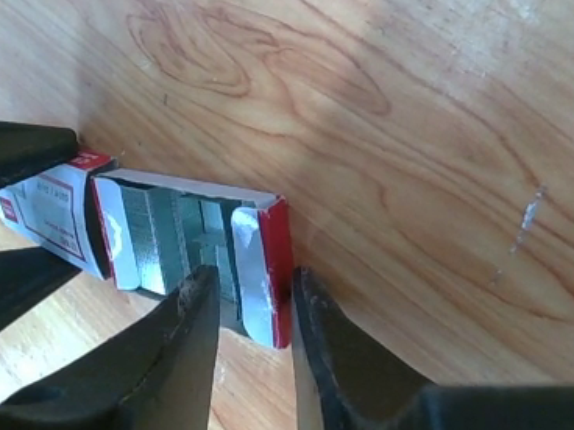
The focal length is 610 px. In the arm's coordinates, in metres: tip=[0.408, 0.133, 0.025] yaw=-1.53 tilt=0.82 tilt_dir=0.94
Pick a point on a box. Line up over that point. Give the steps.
Box: pixel (47, 206)
Spot straight below the gripper: (254, 281)
Error right in the picture ≈ -0.089 m
Error up in the picture ≈ -0.002 m
Picture right, in the arm's axes = (cos(yaw), sin(yaw)) = (cos(-1.53), sin(-1.53)) = (0.041, -0.999)
Picture up, in the arm's axes = (-sin(yaw), cos(yaw)) = (0.999, 0.041)
Move = error right × picture right + error up × picture up = -0.089 × (0.041, -0.999) + (-0.002) × (0.999, 0.041) = (-0.006, 0.089) m
New position = tip + move = (0.408, 0.133) + (-0.006, 0.089) = (0.402, 0.222) m
Distance to move = √((-0.006)² + 0.089²) = 0.089 m
Already lined up (within 0.02 m)? 0.089 ≥ 0.02, so no
